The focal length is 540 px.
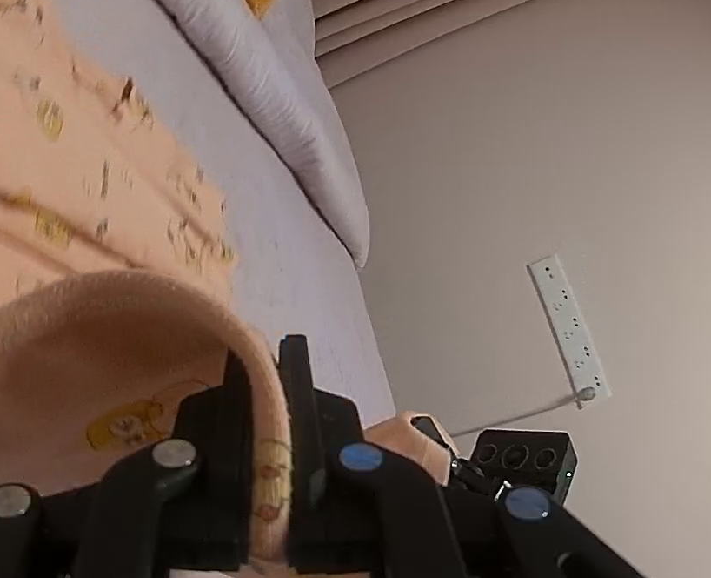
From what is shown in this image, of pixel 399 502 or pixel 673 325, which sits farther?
pixel 673 325

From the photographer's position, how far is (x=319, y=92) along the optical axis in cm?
104.7

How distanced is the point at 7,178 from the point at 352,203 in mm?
823

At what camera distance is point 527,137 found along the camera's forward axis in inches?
61.70

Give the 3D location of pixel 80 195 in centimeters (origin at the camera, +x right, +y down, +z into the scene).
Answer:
(-16.5, -5.4, 28.6)

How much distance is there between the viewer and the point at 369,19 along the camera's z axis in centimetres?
156.6

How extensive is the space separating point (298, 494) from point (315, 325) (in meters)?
0.648

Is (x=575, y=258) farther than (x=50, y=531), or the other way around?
(x=575, y=258)

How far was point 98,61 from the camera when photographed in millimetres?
370

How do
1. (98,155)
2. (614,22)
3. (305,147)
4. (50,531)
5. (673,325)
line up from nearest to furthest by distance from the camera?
1. (50,531)
2. (98,155)
3. (305,147)
4. (673,325)
5. (614,22)

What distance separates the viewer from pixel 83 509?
68mm

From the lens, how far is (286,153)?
2.698 ft

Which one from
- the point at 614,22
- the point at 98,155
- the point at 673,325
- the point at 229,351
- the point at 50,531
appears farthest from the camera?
the point at 614,22

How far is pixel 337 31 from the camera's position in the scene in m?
1.587

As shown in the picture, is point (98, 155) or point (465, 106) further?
point (465, 106)

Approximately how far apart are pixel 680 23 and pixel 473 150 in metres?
0.971

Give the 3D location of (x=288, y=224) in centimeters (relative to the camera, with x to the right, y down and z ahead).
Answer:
(-9.6, -9.3, 75.8)

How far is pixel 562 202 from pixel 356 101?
79.9 centimetres

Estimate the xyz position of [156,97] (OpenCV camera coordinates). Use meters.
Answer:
(-0.190, -0.182, 0.464)

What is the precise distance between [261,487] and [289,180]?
0.809m

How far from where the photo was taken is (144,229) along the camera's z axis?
0.363 metres

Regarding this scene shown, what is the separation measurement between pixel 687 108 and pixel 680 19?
15.91 inches

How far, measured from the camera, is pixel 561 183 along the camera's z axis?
1.494m
